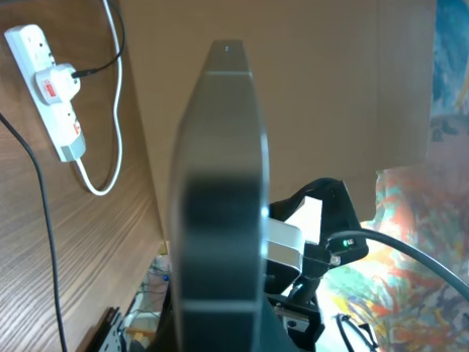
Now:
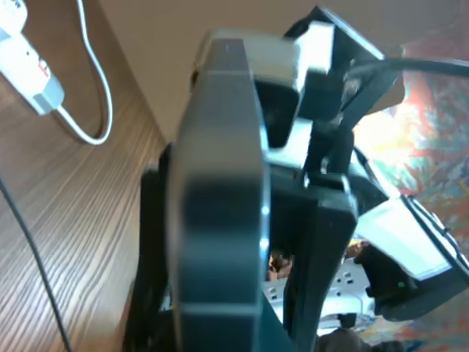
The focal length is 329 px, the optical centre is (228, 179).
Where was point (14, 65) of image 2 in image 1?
[56, 121]
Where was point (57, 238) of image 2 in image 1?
[41, 266]
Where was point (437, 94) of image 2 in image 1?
[419, 220]
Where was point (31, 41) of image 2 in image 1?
[74, 106]
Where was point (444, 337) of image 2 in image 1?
out of view
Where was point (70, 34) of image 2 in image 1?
[104, 104]
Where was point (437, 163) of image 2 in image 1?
[414, 286]
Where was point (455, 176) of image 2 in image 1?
[431, 304]
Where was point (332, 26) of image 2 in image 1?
moved
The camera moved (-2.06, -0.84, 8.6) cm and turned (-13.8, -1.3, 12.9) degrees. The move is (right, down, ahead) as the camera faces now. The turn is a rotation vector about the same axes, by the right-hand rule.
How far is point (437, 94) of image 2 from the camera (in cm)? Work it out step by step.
Same point in image 1: (419, 220)
Lens distortion: small
Corrected for the turn = (419, 220) rotated by (13.8, 1.3, -12.9) degrees = (427, 95)
Parallax in x = 427 - 437 = -10 px
Pixels from centre = 427 - 228 = 199 px
Depth = (focal length × move right - pixels from centre × move ahead) / parallax = (329 × (-2.06) - 199 × 8.6) / (-10) = (-677.74 - 1711.4) / (-10) = -2389.14 / (-10) = 238.9 cm
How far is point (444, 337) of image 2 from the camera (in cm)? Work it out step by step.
Same point in image 1: out of view, so can't triangulate
Depth by eye ≈ 320.0 cm
